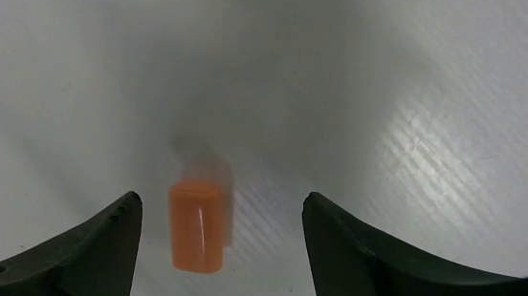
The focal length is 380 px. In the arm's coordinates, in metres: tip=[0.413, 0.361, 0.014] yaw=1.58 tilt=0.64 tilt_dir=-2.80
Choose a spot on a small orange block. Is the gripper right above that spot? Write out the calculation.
Small orange block: at (197, 211)
Going straight down, the gripper lands at: (233, 183)
Offset right in the picture: about -0.013 m
Offset up in the picture: about -0.008 m
Picture right, in the arm's axes = (cos(yaw), sin(yaw)) = (cos(1.58), sin(1.58)) = (-0.009, 1.000)
Picture up, in the arm's axes = (-sin(yaw), cos(yaw)) = (-1.000, -0.009)
Move = offset right * picture right + offset up * picture up = -0.013 * (-0.009, 1.000) + (-0.008) * (-1.000, -0.009) = (0.008, -0.013) m
New position = tip + move = (0.413, 0.361) + (0.008, -0.013) = (0.421, 0.348) m
Length of the move = sqrt(0.008^2 + (-0.013)^2) = 0.015 m
Lined up (within 0.02 m)? 0.015 < 0.02, so yes
